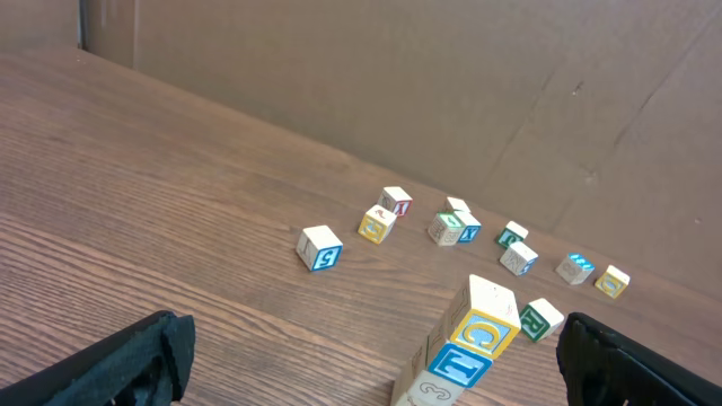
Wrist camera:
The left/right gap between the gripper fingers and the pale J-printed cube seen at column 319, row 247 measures 39mm left.
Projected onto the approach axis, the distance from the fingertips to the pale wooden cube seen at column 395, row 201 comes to 358mm.
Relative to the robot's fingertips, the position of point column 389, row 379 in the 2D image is lower.
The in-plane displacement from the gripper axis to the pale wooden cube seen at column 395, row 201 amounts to 42mm right and 134mm down.
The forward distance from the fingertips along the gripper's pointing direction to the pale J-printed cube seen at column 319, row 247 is 215mm.
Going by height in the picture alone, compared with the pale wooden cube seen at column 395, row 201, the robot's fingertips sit lower.
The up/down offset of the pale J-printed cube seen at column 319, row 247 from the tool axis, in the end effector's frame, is 113mm down.
